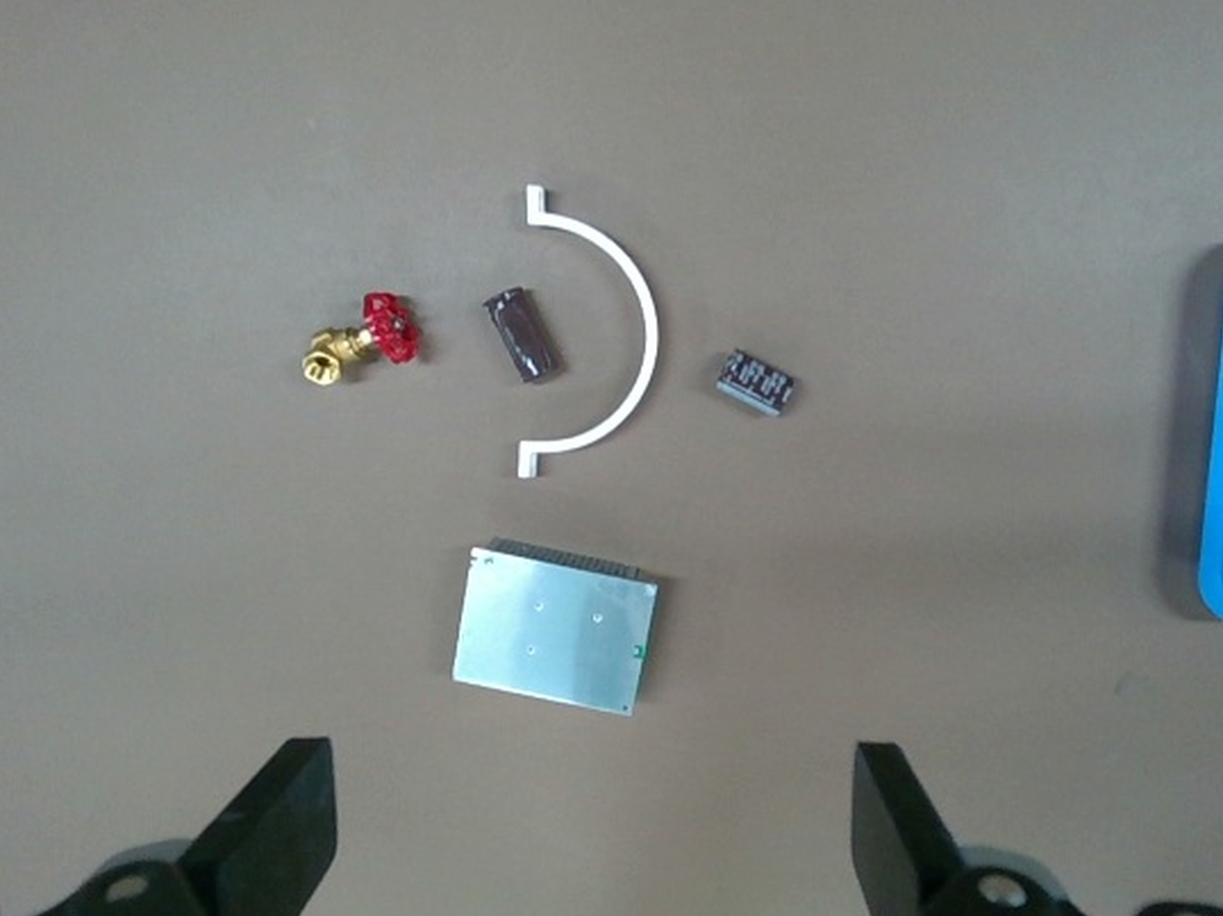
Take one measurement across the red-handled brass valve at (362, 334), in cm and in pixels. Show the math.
Real size ≈ 7.5 cm
Opposite edges: (309, 351), (413, 319)
Size in the image = √((413 − 309)² + (351 − 319)²) = 109 px
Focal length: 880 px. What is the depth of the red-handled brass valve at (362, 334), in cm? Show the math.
Depth = focal length × real size / size in the image = 880 × 7.5 / 109 = 60.6 cm
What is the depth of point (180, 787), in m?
0.687
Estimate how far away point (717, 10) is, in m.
0.583
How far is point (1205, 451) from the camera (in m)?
0.611
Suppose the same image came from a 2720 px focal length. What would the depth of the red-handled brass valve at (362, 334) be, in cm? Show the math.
Depth = focal length × real size / size in the image = 2720 × 7.5 / 109 = 187.2 cm
